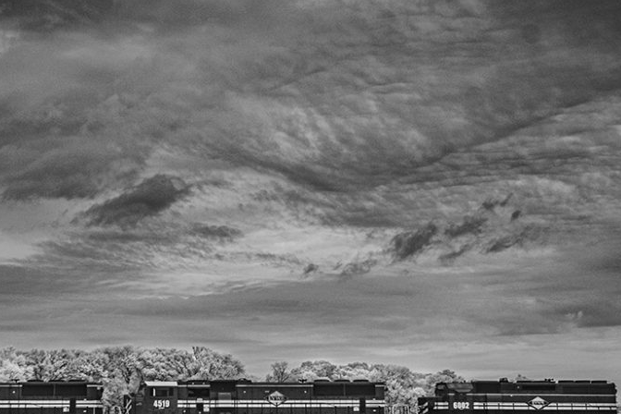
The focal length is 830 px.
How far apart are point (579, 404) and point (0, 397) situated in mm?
38088

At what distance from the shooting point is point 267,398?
5451cm

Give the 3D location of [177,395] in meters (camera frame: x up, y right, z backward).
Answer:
(-12.44, -8.73, -53.59)

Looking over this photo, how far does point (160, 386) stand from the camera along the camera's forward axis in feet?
176

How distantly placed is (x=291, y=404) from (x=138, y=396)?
405 inches

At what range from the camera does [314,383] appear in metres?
55.4

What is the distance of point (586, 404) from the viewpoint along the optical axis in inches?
2218

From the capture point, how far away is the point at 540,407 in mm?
55933

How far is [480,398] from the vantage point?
55.7 meters

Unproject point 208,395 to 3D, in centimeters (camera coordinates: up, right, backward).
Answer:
(-1257, -676, -5406)

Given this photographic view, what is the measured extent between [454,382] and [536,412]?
561 centimetres

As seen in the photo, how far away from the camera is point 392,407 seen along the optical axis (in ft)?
188

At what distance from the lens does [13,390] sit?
51747 millimetres

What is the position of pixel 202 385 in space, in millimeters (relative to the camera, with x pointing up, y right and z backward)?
(-11913, -7138, -54159)

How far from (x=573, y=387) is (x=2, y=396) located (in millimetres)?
37670

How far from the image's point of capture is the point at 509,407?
2198 inches

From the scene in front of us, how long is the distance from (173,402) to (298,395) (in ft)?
27.4
